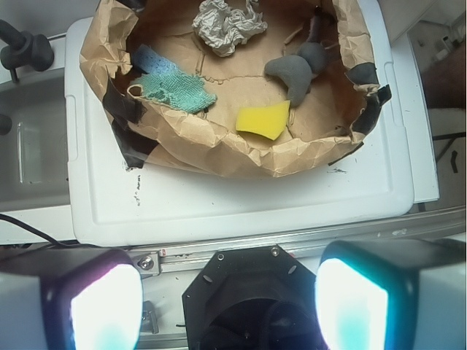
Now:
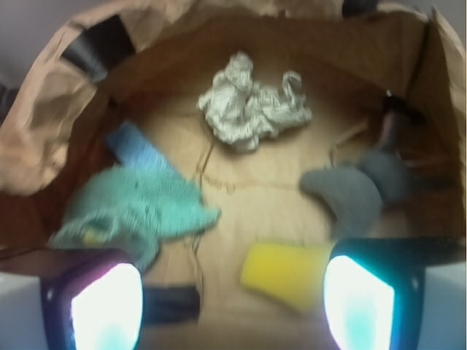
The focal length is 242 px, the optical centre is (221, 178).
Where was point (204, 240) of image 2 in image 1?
[209, 114]
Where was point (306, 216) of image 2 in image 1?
[270, 92]
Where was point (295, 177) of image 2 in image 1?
[261, 69]
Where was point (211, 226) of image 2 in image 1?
[212, 104]
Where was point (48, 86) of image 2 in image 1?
[113, 16]
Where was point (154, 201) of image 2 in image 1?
[174, 91]
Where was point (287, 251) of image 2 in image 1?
[260, 111]
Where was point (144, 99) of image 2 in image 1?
[150, 27]
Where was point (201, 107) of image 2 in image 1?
[195, 25]
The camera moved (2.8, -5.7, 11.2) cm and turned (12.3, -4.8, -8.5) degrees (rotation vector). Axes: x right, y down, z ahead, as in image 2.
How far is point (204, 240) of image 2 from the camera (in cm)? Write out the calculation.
In image 1: (209, 114)
Lens distortion: small
With the camera's turn undone = (209, 114) rotated by (-12.3, 4.8, 8.5) degrees = (235, 168)
Shift in y = 168 - 240 = -72 px
Pixels from centre = 168 - 178 = -10 px
Depth = (focal length * move down - pixels from centre * move ahead) / shift = (242 * (-5.7) - (-10) * 11.2) / (-72) = (-1379.4 - (-112)) / (-72) = -1267.4 / (-72) = 17.6 cm
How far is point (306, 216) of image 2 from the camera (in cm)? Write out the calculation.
In image 1: (270, 92)
Lens distortion: small
With the camera's turn undone = (270, 92) rotated by (-12.3, 4.8, 8.5) degrees = (297, 155)
Shift in y = 155 - 216 = -61 px
Pixels from centre = 155 - 178 = -23 px
Depth = (focal length * move down - pixels from centre * move ahead) / shift = (242 * (-5.7) - (-23) * 11.2) / (-61) = (-1379.4 - (-257.6)) / (-61) = -1121.8 / (-61) = 18.4 cm
